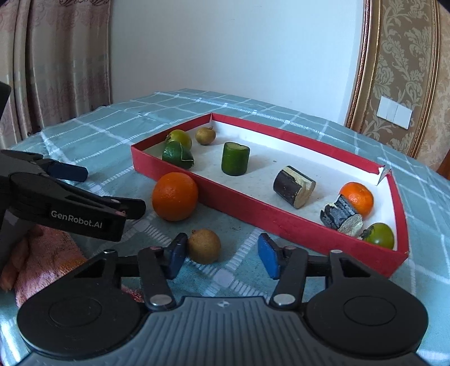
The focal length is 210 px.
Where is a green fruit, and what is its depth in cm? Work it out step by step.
Position in the image: (175, 154)
Opposite edges: (164, 148), (193, 160)
Apparent size = sqrt((193 - 164)^2 + (160 - 148)^2) = 31 px
Real size ≈ 3.8 cm
Distance = focal length * real size / apparent size = 210 * 3.8 / 31 = 25.7 cm
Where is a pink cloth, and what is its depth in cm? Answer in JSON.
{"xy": [55, 254], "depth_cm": 11.9}
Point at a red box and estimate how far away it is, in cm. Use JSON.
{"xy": [278, 221], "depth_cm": 16.8}
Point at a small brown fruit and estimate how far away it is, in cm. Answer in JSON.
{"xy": [204, 243], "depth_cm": 14.3}
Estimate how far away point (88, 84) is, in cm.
85.9
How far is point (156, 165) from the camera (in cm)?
21.3
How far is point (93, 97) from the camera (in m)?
0.93
